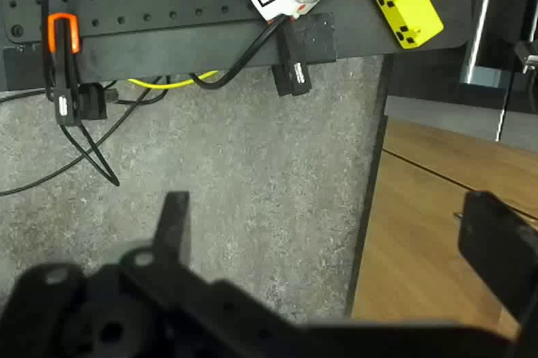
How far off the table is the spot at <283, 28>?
~2.8 centimeters
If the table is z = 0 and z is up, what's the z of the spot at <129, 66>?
~0.0 centimeters
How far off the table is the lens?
~51.8 centimeters
